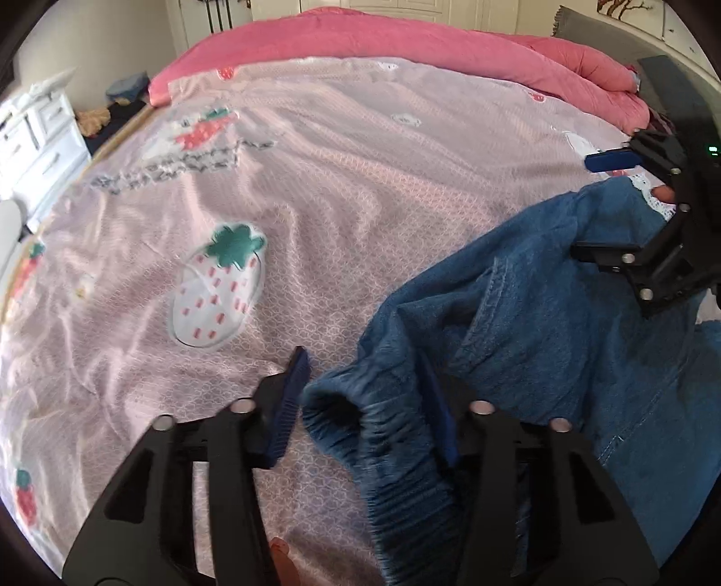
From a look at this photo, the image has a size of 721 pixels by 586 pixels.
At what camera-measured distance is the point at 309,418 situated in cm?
9.9

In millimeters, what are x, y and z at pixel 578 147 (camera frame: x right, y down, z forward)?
(306, -197, 259)

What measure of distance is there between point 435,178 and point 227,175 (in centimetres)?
16.8

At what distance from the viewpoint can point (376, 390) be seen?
0.087 metres

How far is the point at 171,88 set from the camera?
0.389 m

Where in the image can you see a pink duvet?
(406, 50)

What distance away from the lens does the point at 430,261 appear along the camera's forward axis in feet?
0.511

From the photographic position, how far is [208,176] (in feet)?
0.648

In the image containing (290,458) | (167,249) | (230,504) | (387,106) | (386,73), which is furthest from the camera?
(386,73)

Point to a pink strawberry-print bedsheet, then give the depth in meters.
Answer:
(316, 189), 0.183 meters

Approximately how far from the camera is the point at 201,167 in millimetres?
211

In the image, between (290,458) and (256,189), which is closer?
(290,458)

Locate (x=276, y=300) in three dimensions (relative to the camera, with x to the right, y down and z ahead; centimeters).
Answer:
(-4.2, 0.6, 13.7)

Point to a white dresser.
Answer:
(32,135)

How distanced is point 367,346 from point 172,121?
46.8cm

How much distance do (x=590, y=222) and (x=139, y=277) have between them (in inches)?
12.49

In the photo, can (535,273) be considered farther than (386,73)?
No

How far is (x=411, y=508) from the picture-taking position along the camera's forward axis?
2.60 inches

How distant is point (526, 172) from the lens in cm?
21.7
